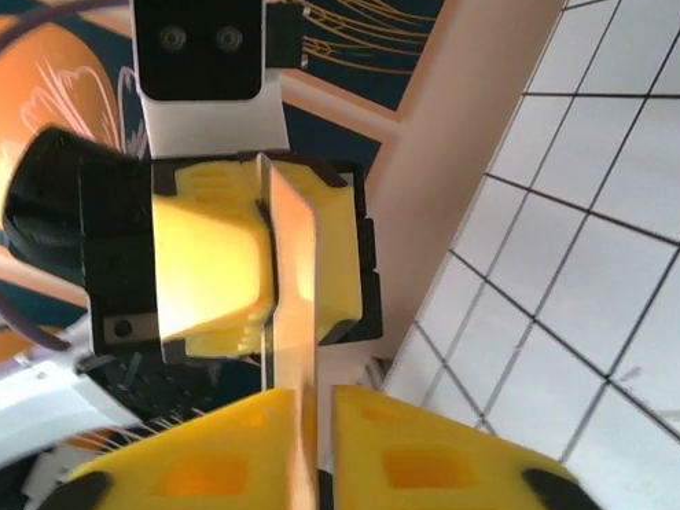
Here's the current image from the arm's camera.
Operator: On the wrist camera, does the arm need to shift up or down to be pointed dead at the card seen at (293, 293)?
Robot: Up.
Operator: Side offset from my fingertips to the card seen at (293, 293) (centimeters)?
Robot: Left 0.4cm.
